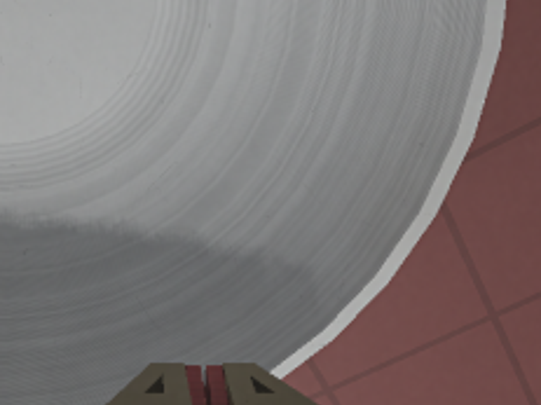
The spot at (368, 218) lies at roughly 158 millimetres from the camera.
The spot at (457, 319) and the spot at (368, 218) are 87 millimetres apart.
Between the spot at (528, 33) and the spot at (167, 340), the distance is 106 millimetres.
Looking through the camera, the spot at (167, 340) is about 174 millimetres away.
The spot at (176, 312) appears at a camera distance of 177 millimetres.
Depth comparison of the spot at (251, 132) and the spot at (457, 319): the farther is the spot at (457, 319).
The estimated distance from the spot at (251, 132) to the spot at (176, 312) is 42 millimetres.
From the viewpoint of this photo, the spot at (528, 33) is 198 millimetres away.
